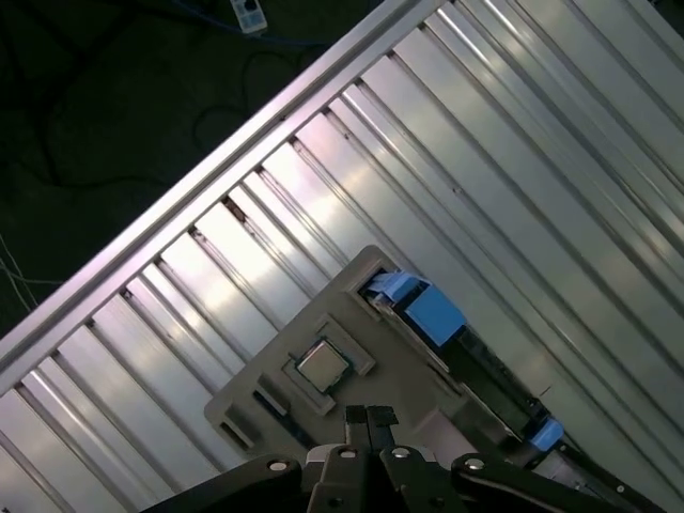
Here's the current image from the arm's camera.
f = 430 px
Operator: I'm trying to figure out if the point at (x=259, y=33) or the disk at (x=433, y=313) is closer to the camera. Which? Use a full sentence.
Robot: Comparing the point at (x=259, y=33) with the disk at (x=433, y=313), the nearer to the camera is the disk at (x=433, y=313).
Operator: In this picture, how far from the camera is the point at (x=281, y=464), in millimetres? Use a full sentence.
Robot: The distance from the camera to the point at (x=281, y=464) is 110mm.
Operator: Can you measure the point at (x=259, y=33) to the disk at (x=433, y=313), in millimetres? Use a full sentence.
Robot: The Euclidean distance from the point at (x=259, y=33) to the disk at (x=433, y=313) measures 1259mm.
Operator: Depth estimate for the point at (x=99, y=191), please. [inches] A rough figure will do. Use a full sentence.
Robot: The point at (x=99, y=191) has a depth from the camera of 47in.
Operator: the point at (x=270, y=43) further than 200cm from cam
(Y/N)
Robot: N
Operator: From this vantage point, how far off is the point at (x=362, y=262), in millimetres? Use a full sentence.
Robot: The range from the camera to the point at (x=362, y=262) is 368mm.
